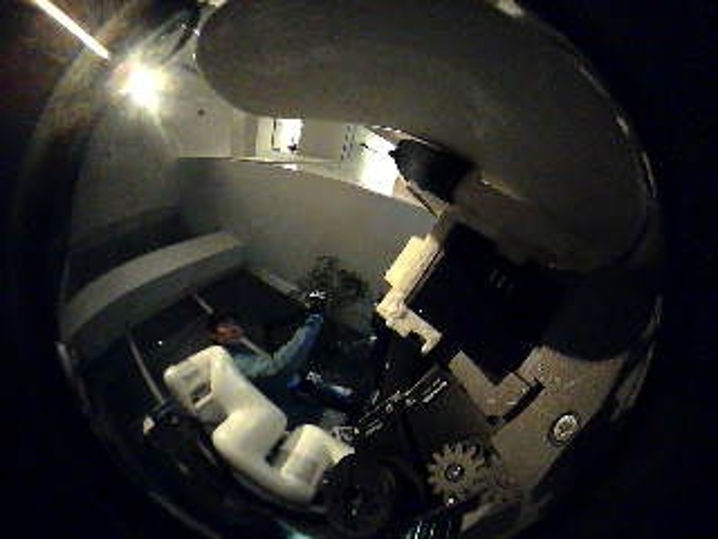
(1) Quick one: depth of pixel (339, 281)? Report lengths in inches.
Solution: 86.4 in
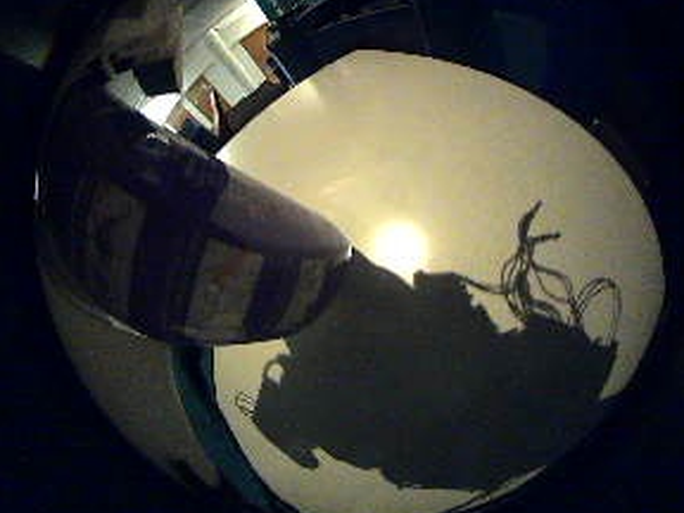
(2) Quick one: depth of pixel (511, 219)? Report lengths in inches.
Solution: 3.3 in
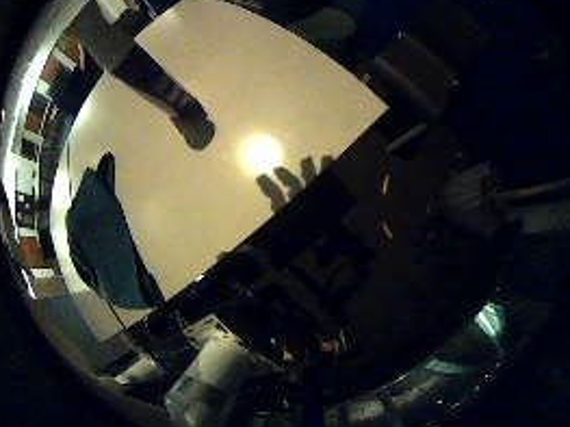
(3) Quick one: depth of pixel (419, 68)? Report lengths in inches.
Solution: 16.9 in
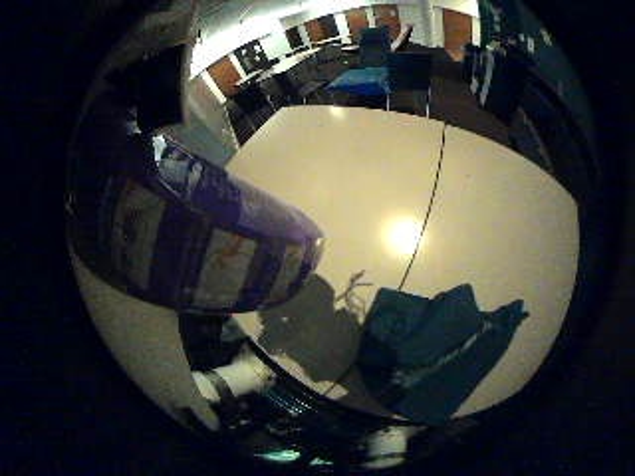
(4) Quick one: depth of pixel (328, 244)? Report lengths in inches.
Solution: 12.8 in
